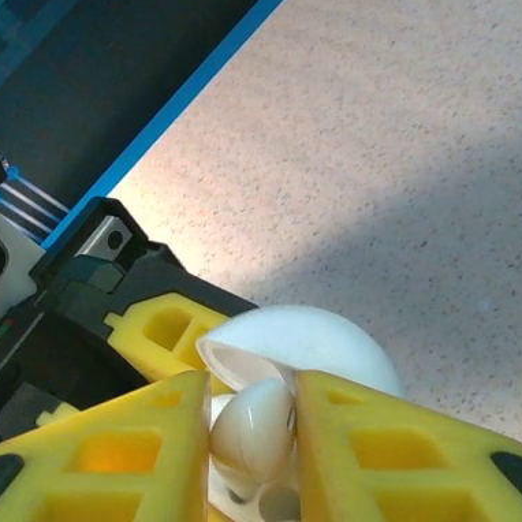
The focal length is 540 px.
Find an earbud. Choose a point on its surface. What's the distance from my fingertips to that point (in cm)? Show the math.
Where the fingertips would meet: at (253, 398), depth: about 9.3 cm
Earbud: at (253, 429), depth: about 8.4 cm
Ahead = object depth - fingertip depth = 8.4 - 9.3 = -0.9 cm
Right of the fingertips: about 0.0 cm
Down from the fingertips: about 0.1 cm
Distance = sqrt(ahead^2 + right^2 + down^2) = sqrt((-0.9)^2 + 0.0^2 + 0.1^2) = 0.9 cm
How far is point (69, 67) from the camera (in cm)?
66.2
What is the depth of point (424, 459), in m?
0.070
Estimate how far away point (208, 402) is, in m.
0.081
